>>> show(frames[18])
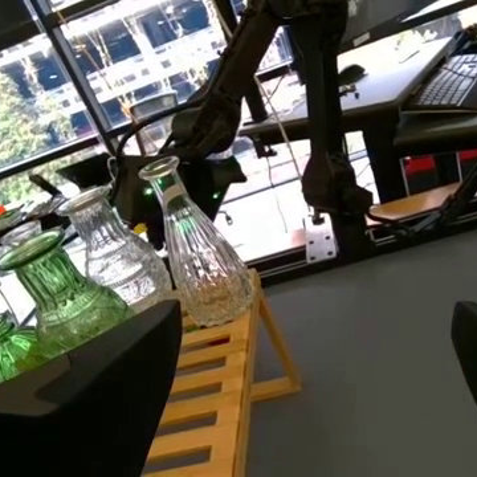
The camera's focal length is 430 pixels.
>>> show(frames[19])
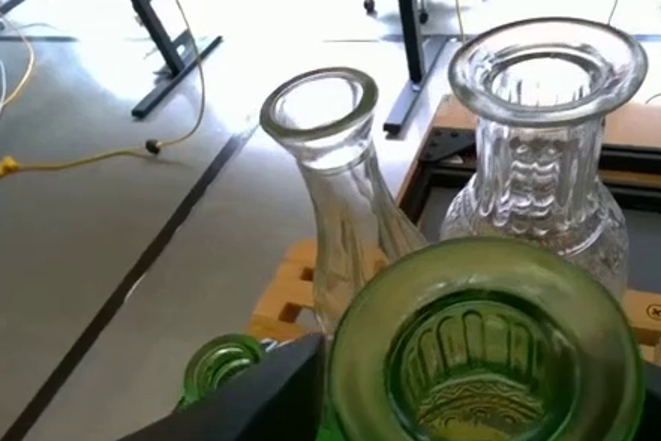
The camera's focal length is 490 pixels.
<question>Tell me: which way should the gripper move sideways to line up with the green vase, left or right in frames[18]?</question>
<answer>Left.</answer>
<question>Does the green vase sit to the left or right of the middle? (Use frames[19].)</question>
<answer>Right.</answer>
